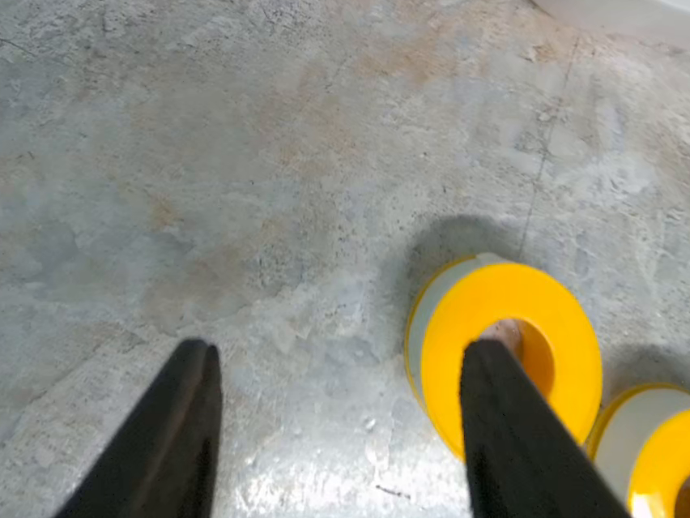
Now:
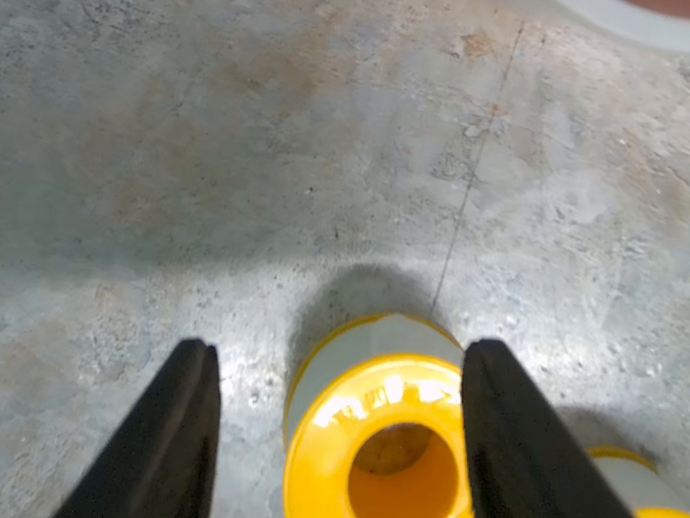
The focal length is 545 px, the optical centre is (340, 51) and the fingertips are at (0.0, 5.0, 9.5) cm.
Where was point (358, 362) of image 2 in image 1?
[464, 292]
